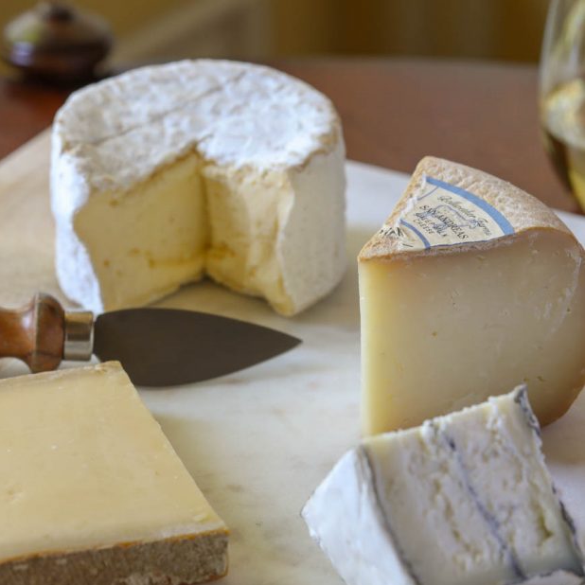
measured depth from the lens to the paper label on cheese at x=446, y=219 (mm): 578
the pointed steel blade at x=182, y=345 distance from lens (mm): 629
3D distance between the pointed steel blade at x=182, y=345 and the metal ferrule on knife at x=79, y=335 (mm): 41
